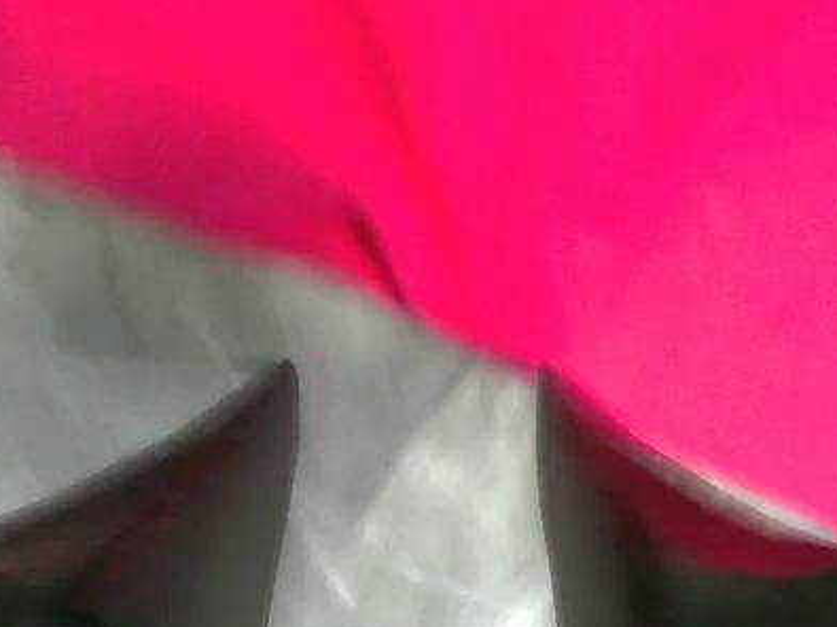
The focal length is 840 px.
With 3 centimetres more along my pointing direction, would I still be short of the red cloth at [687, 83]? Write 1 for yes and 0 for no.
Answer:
1
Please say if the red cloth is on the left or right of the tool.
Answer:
Right
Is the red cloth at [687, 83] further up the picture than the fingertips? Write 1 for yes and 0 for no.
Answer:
1
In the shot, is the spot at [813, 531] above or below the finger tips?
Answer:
Below
